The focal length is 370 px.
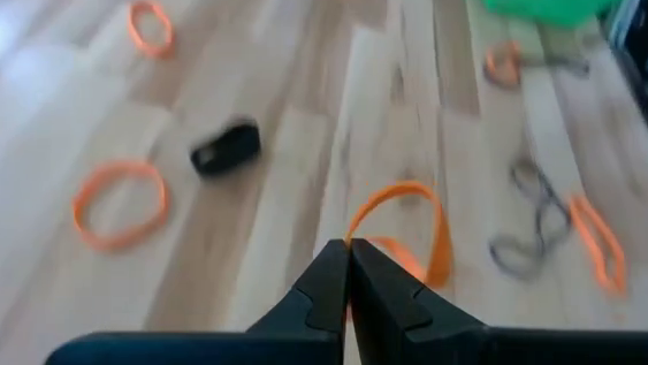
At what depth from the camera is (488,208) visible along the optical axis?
0.965 feet

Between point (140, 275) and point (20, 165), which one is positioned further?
point (20, 165)

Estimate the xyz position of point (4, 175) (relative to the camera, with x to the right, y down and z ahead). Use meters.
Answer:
(-0.211, -0.005, 0.239)

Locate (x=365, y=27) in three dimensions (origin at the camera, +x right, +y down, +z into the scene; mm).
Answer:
(44, -166, 404)

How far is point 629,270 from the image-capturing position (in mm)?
284

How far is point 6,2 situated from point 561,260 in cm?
51.4

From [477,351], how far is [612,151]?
41.5cm

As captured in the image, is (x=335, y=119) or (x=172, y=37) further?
(x=172, y=37)

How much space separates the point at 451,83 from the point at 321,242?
22.5 cm

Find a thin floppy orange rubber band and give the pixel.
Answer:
[412, 218]

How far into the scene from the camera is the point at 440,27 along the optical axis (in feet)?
1.406

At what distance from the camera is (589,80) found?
42.1cm

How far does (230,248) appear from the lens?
239 millimetres

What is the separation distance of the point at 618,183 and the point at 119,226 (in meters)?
0.408

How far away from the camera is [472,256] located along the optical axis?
267 mm

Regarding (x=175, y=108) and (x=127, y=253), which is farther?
(x=175, y=108)

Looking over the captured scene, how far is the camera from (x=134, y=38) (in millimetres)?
331

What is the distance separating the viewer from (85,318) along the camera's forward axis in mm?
201
